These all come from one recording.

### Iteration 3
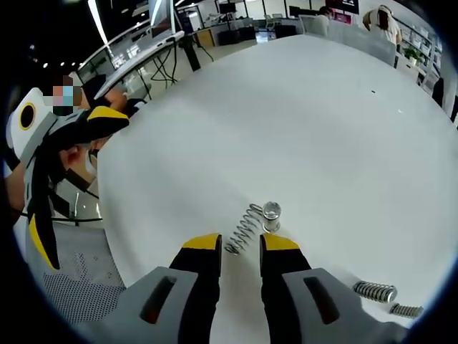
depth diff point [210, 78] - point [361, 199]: 225 mm
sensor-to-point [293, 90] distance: 245 mm
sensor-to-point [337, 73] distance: 269 mm

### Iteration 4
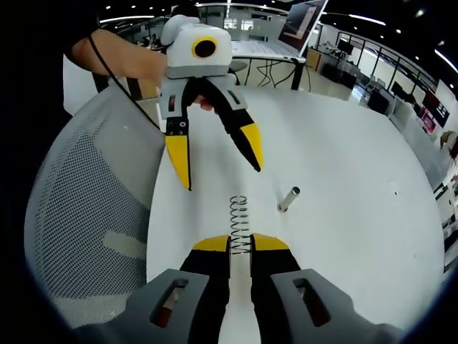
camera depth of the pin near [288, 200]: 195 mm
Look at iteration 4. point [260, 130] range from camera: 336 mm
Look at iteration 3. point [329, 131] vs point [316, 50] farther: Point [316, 50]

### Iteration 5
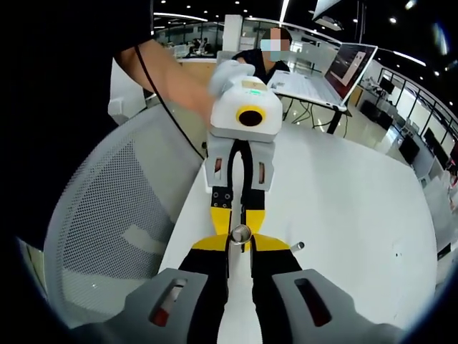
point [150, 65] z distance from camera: 186 mm
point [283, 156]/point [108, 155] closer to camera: Point [108, 155]

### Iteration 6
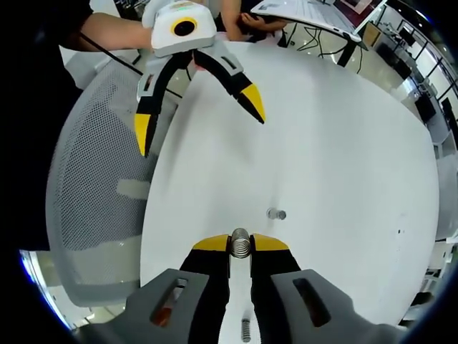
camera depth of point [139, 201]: 239 mm
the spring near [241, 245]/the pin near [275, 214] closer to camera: The spring
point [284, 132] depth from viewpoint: 255 mm
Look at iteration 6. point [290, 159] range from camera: 241 mm
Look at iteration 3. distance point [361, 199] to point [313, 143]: 93 mm
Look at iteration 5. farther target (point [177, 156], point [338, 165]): Point [338, 165]
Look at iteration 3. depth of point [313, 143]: 175 mm
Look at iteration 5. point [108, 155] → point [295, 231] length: 350 mm
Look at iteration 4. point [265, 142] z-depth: 313 mm
